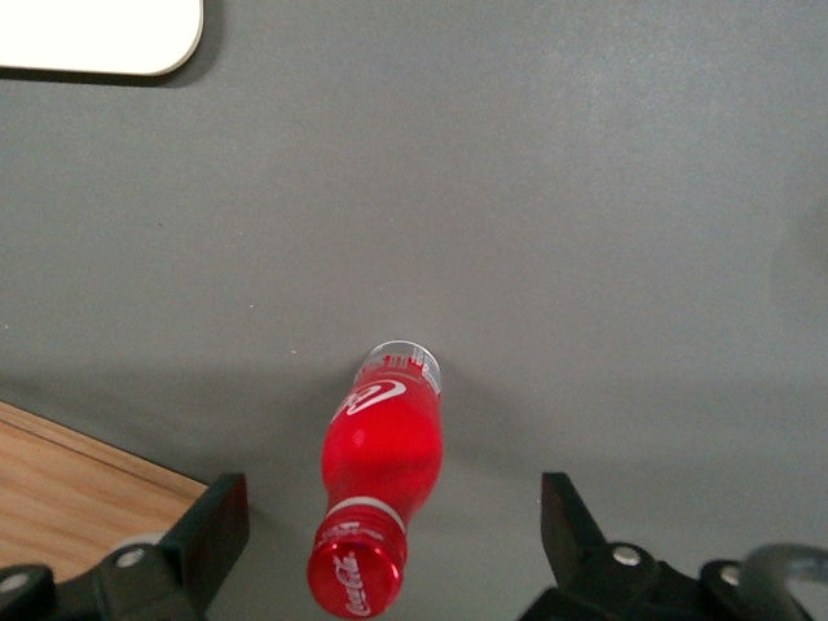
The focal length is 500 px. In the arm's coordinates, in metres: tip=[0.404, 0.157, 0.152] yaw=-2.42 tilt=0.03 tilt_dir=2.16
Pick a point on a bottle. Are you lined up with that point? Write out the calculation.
Bottle: pixel (383, 440)
Where the gripper would land: (395, 431)
Gap right in the image ≈ -0.005 m
Gap up in the image ≈ -0.002 m
Image right, in the arm's axes = (cos(yaw), sin(yaw)) = (cos(-2.42), sin(-2.42)) = (-0.751, -0.661)
Image up, in the arm's axes = (-sin(yaw), cos(yaw)) = (0.661, -0.751)
Move = gap right * image right + gap up * image up = -0.005 * (-0.751, -0.661) + (-0.002) * (0.661, -0.751) = (0.002, 0.005) m
New position = tip + move = (0.404, 0.157) + (0.002, 0.005) = (0.406, 0.162) m
Length of the move = sqrt(0.002^2 + 0.005^2) = 0.005 m
Lined up (within 0.02 m)? 0.005 < 0.02, so yes
